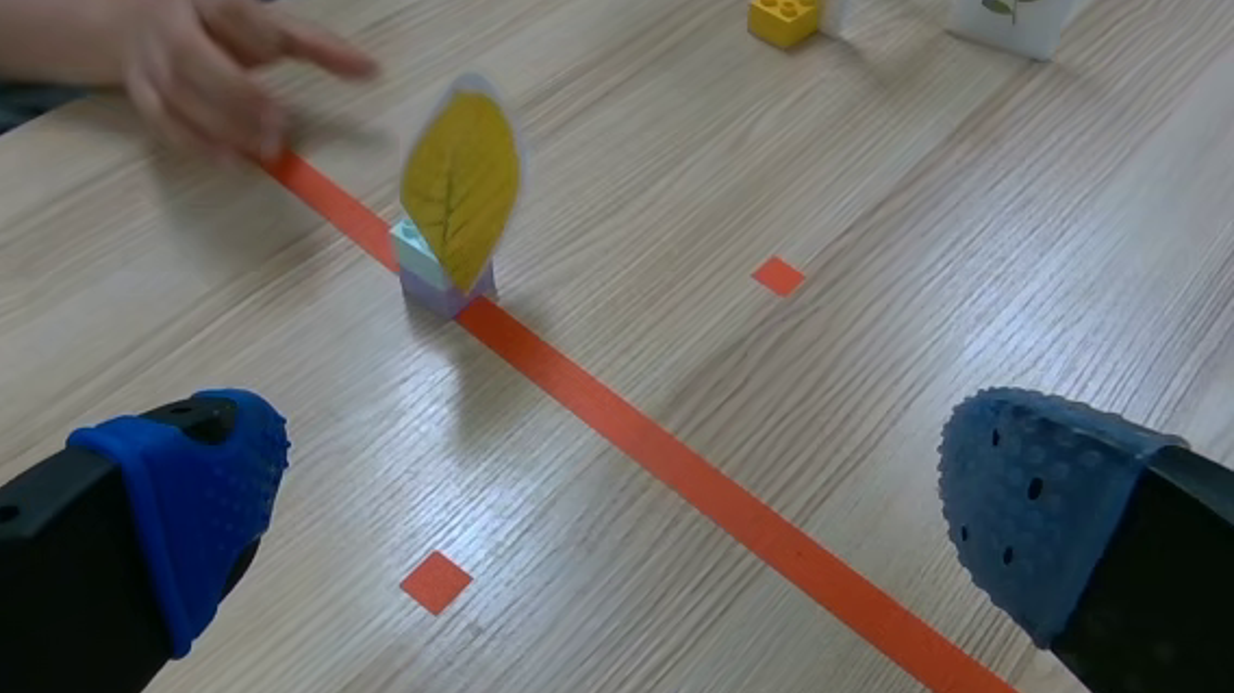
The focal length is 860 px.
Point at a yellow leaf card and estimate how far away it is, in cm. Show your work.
Pixel: (463, 170)
Opposite edges: (429, 245), (503, 107)
Apparent span = sqrt((503 - 429)^2 + (245 - 107)^2) = 157 px
Physical span ≈ 6.3 cm
Distance from the camera = focal length * physical span / apparent span = 860 * 6.3 / 157 = 34.5 cm
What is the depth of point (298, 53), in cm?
44.2
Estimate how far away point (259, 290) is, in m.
0.415
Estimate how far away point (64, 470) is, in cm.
8.2
